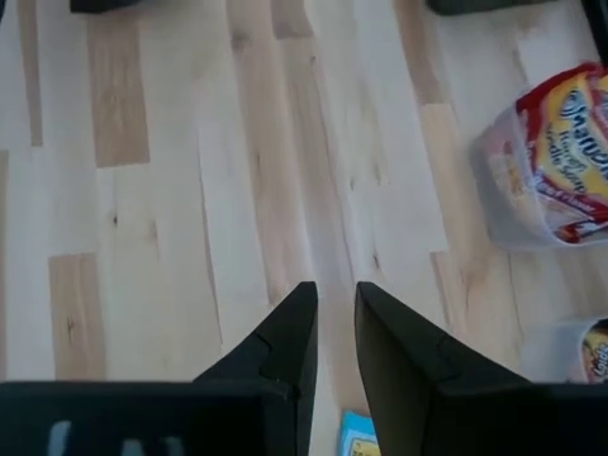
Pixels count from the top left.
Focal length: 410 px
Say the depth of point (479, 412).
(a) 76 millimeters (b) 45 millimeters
b
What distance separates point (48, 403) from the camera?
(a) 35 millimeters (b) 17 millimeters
a
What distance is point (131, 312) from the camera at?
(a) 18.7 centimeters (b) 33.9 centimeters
b
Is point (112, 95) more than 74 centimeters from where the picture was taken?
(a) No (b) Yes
a
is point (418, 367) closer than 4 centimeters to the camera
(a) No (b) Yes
a
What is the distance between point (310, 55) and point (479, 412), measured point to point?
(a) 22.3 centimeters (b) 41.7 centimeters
b
